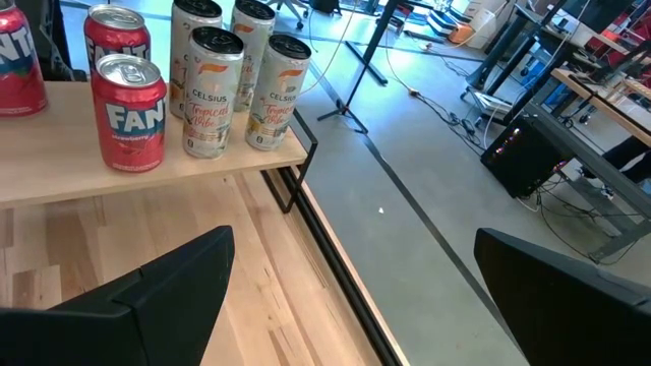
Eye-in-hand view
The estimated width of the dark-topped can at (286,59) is 5.3 cm.
